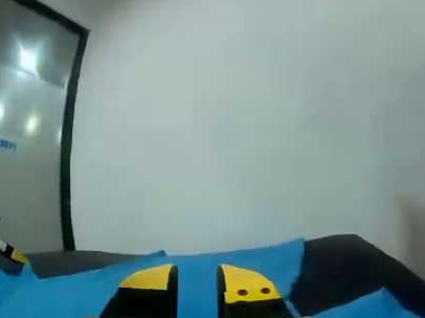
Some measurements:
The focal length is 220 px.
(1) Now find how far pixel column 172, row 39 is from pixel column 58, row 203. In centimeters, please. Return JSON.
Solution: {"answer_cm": 104.8}
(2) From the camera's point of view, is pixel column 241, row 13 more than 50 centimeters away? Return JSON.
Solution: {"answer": true}
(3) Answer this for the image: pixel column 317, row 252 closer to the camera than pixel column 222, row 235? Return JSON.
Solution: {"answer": true}
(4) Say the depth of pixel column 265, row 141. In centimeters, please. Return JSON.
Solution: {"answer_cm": 66.6}
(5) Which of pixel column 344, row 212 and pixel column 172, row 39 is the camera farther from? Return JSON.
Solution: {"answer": "pixel column 172, row 39"}
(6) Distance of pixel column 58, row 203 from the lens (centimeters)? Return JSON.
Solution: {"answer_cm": 100.1}
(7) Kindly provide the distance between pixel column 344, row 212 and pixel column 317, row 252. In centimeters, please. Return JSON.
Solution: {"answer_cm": 20.5}
